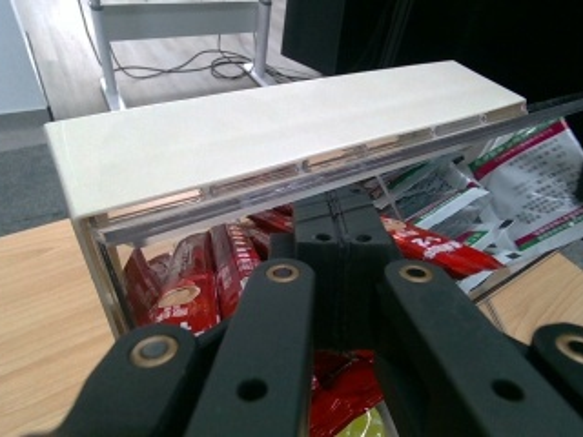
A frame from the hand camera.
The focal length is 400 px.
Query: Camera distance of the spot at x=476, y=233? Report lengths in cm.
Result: I'd estimate 22 cm.
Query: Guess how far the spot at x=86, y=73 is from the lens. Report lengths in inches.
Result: Its depth is about 75 in.
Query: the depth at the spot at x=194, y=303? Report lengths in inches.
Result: Close to 6 in.
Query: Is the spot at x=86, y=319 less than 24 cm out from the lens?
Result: No.
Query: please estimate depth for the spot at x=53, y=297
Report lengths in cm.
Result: 38 cm from the camera.
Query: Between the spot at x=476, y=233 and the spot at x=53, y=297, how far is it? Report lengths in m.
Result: Somewhere around 0.38 m.
